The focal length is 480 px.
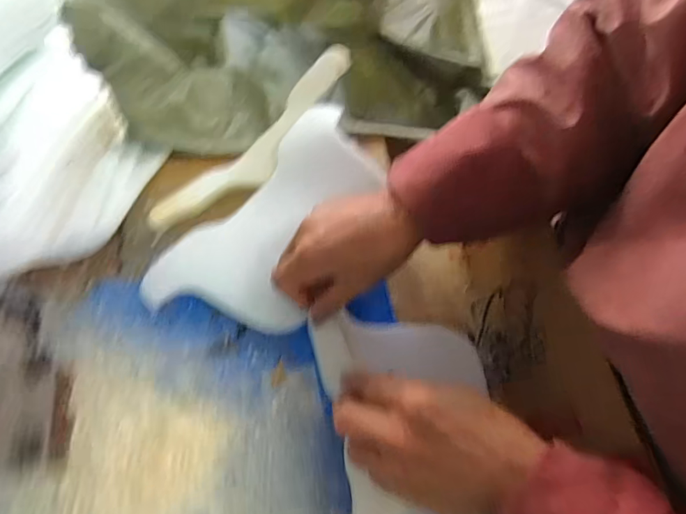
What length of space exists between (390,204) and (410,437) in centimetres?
15.9

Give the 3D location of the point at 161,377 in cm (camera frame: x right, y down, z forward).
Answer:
(-14.7, 9.8, 38.8)

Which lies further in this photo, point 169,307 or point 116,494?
point 169,307

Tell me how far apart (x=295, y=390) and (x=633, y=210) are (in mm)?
281

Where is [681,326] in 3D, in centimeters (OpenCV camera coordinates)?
(16.8, 3.5, 23.8)

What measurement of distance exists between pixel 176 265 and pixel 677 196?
1.216ft

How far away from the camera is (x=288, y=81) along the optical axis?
874 mm

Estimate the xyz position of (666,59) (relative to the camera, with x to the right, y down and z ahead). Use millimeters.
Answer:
(199, -121, 294)

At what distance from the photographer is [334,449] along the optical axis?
0.377m

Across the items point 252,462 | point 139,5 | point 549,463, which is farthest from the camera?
point 139,5

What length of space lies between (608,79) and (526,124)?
2.37 inches

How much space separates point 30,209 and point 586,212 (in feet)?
1.258

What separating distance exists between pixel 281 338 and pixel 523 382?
0.706 feet

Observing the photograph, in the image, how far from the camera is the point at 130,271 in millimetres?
427

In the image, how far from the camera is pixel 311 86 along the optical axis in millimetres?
506

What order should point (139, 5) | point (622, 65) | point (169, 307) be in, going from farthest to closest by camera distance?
point (139, 5) → point (169, 307) → point (622, 65)

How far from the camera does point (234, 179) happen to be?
18.51 inches

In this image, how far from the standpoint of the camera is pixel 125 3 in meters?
0.461

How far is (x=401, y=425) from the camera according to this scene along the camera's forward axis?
30.9 cm

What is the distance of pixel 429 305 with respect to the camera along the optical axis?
1.668 feet

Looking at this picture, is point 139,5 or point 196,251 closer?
point 196,251

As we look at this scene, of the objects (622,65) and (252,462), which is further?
(252,462)

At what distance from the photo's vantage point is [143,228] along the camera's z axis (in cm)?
44.1
